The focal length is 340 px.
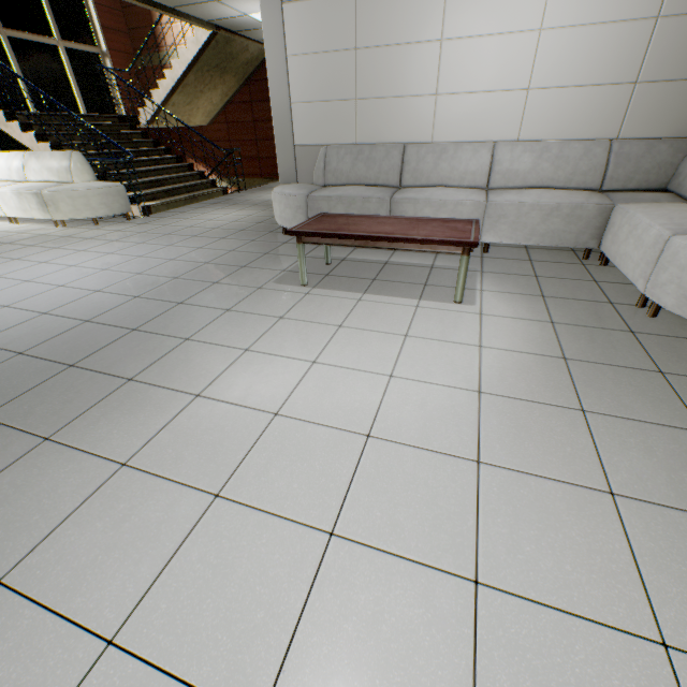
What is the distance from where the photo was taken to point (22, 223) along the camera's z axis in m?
6.19

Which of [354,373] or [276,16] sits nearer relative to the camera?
[354,373]

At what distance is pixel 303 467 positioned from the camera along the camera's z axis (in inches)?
59.5

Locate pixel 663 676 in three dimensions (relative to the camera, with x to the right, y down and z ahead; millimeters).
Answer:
(849, 883, 910)

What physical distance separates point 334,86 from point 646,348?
14.7 ft

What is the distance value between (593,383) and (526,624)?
4.64ft

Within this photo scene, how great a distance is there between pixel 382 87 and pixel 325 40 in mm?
885

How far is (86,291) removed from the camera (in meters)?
3.34

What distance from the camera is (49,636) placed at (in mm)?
1020

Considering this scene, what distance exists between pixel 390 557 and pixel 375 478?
1.05 feet

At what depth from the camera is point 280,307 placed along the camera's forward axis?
9.55 ft

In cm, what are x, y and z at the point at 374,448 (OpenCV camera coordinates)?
(14, 49, 159)

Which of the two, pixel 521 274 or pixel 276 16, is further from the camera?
pixel 276 16

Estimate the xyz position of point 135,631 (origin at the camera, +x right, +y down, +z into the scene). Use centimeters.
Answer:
(-62, 86, 102)

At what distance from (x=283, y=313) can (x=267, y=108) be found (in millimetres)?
10399

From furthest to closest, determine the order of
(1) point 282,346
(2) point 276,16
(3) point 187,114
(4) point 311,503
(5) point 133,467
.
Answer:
(3) point 187,114 → (2) point 276,16 → (1) point 282,346 → (5) point 133,467 → (4) point 311,503

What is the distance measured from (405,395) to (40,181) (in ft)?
26.1

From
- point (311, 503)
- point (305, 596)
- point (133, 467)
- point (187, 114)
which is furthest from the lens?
point (187, 114)

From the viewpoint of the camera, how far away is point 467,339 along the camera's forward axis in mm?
2389

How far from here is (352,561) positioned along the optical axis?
1.17 meters

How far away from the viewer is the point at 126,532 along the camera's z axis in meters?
1.28

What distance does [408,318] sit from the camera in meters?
2.69

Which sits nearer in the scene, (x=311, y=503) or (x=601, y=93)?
(x=311, y=503)
